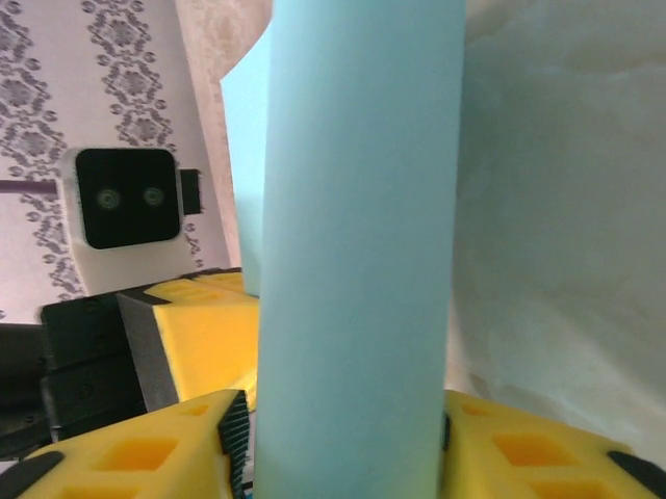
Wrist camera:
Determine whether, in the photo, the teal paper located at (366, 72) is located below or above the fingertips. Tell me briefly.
In the photo, the teal paper located at (366, 72) is above the fingertips.
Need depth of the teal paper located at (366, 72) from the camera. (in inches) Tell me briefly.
Around 2.6 inches.
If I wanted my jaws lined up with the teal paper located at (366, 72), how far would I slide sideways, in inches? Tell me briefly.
0.2 inches to the right.
